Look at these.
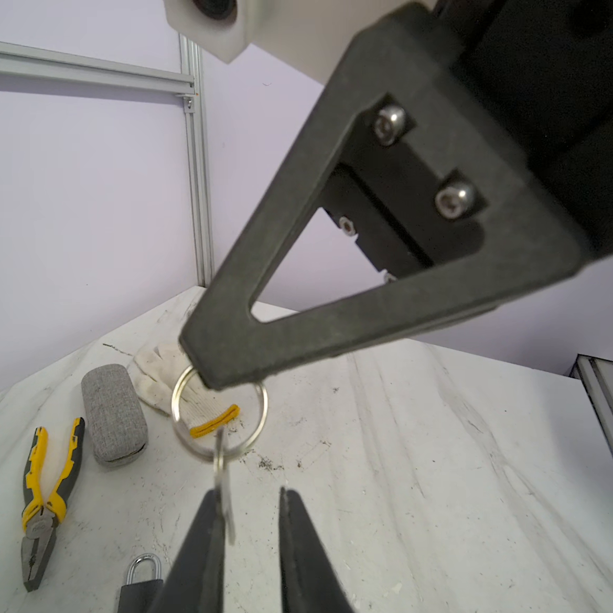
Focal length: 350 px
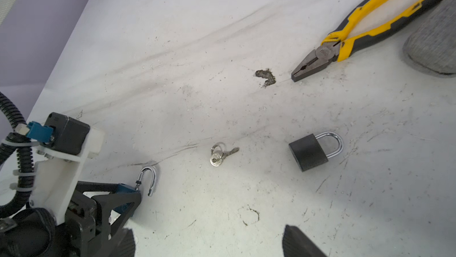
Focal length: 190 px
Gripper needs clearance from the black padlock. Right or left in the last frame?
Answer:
left
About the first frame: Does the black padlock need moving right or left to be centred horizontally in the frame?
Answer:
right
